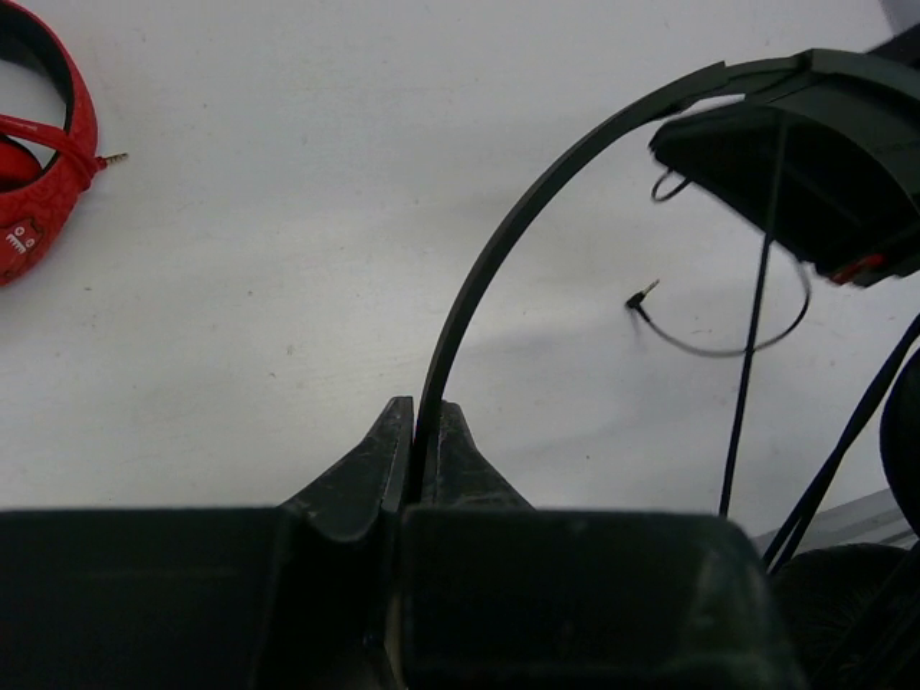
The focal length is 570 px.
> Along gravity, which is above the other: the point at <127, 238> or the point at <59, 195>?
point at <59, 195>
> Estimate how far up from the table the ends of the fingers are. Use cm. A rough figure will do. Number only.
22
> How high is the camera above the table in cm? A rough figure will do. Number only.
37
